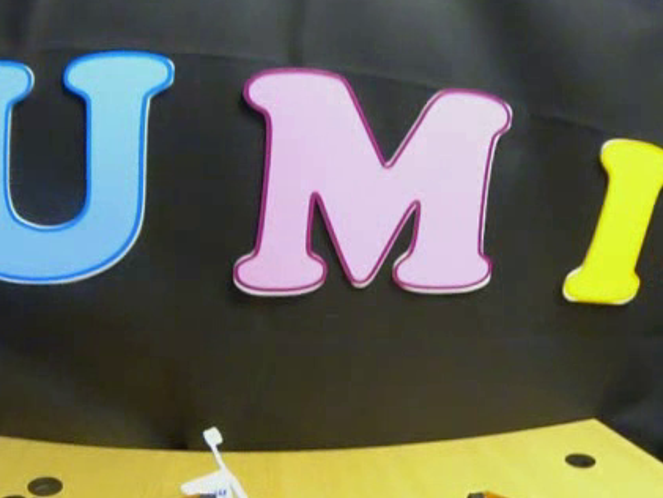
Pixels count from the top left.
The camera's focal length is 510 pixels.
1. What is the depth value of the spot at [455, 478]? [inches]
The camera is 26.1 in from the spot at [455, 478].
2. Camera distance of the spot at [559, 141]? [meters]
Depth: 0.670 m.
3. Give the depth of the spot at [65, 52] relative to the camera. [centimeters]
52.6 cm or so.
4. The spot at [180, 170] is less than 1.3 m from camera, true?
yes
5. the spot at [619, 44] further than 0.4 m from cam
yes
